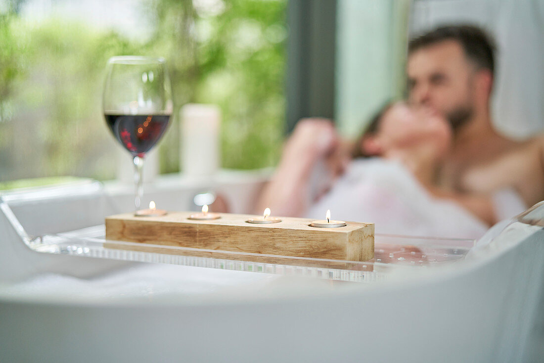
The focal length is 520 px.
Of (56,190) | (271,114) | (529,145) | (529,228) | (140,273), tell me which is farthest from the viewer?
(271,114)

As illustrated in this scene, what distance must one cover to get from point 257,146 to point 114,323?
1.80 meters

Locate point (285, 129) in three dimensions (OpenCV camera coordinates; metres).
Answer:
(0.05, -0.20, 1.96)

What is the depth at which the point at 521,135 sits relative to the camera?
1396mm

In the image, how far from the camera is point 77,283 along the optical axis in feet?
1.88

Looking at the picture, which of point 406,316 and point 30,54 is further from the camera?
point 30,54

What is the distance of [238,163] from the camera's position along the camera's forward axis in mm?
2062

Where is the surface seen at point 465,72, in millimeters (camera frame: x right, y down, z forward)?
(551, -310, 1475)

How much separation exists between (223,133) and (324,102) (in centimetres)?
42

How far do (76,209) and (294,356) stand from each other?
0.50 metres

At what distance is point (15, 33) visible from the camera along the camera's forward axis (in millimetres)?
1188

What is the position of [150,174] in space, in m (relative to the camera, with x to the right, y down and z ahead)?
(-0.31, -0.02, 1.32)

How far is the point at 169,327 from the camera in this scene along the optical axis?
32 centimetres

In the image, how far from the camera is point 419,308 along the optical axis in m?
0.33

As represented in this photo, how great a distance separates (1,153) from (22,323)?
101cm

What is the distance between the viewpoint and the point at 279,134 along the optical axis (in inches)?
84.6

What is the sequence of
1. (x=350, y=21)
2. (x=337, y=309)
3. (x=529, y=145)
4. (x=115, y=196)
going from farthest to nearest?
(x=350, y=21) > (x=529, y=145) > (x=115, y=196) > (x=337, y=309)

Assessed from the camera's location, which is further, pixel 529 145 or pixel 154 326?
pixel 529 145

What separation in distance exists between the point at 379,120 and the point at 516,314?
133 cm

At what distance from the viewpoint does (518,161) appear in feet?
4.55

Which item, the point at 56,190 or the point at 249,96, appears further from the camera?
the point at 249,96

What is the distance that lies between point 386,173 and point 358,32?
0.55m

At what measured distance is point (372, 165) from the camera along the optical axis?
1587mm
